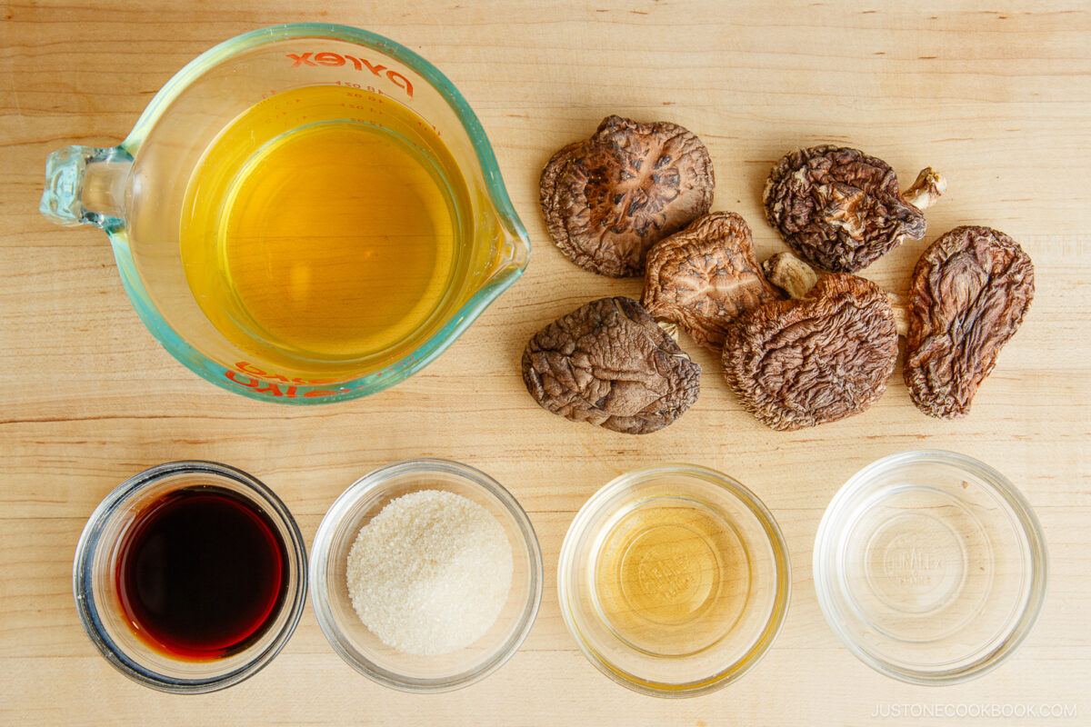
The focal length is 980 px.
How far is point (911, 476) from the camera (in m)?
0.36
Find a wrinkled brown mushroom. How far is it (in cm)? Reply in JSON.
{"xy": [964, 314], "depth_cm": 34.6}
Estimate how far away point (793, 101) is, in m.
0.35
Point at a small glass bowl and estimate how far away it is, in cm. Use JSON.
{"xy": [929, 567], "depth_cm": 36.2}
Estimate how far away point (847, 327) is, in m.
0.34
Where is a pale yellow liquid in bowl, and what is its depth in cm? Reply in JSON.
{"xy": [323, 229], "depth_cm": 32.4}
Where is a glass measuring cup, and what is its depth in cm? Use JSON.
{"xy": [279, 88], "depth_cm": 31.1}
